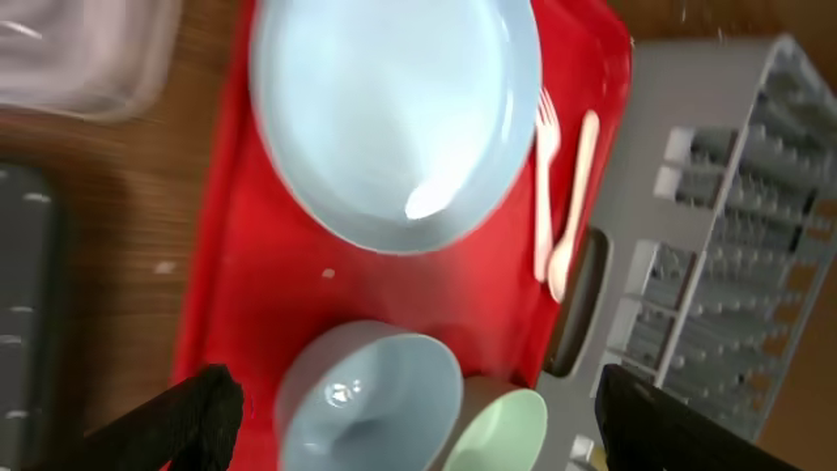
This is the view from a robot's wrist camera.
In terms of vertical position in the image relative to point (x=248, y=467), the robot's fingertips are further up.
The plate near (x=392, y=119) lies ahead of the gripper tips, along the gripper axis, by 18.1 centimeters.
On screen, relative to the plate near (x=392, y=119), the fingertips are lower.
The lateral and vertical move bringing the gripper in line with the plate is 1.5 centimeters left and 2.5 centimeters up.
